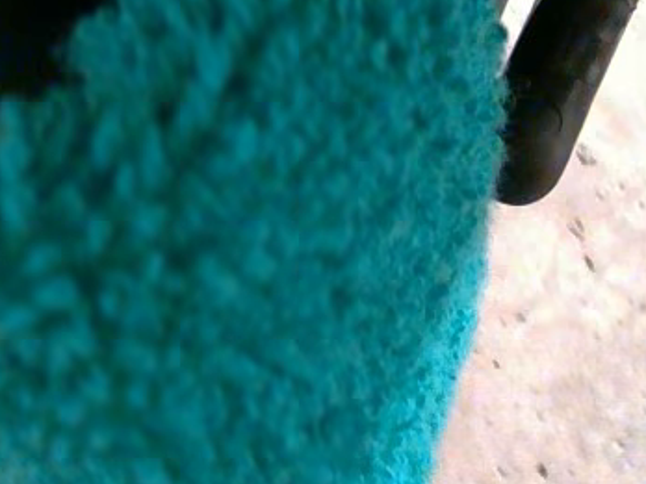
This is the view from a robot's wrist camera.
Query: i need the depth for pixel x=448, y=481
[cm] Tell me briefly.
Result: Seen from the camera, pixel x=448, y=481 lies at a depth of 46.2 cm.
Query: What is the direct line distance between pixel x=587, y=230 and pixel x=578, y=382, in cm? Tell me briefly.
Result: Going straight from pixel x=587, y=230 to pixel x=578, y=382 covers 10.6 cm.
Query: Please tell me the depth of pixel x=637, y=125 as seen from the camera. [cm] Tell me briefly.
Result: Along the camera's viewing axis, pixel x=637, y=125 is 55.1 cm out.
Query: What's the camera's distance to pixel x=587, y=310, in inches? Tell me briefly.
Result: In camera coordinates, pixel x=587, y=310 has a depth of 19.9 in.
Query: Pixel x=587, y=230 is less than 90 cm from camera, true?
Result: yes
